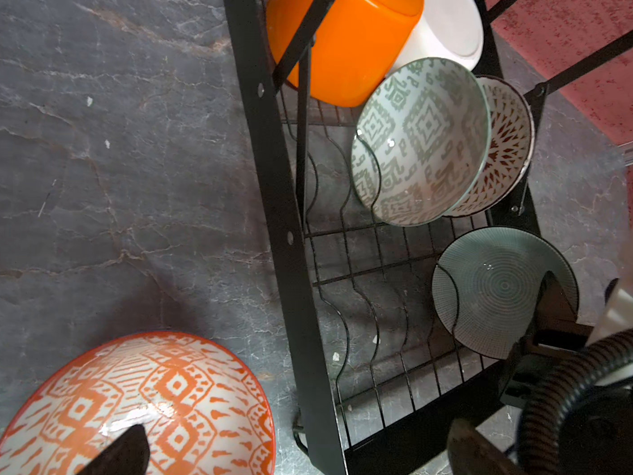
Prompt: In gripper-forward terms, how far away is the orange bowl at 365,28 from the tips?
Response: Roughly 19.6 centimetres.

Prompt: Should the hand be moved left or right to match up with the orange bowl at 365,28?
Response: Right, I think.

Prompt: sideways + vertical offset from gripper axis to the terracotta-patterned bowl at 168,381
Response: Shift 7.5 centimetres to the left and 5.0 centimetres down.

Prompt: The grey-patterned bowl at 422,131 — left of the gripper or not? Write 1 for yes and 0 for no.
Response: 0

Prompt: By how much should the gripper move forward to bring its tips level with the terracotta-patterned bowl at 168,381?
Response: 7.1 centimetres ahead.

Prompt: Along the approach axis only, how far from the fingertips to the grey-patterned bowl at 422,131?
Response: The grey-patterned bowl at 422,131 is 23.7 centimetres ahead.

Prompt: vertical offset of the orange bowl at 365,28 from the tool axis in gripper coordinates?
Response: The gripper's vertical error to the orange bowl at 365,28, expressed in its own frame, is 13.2 centimetres up.

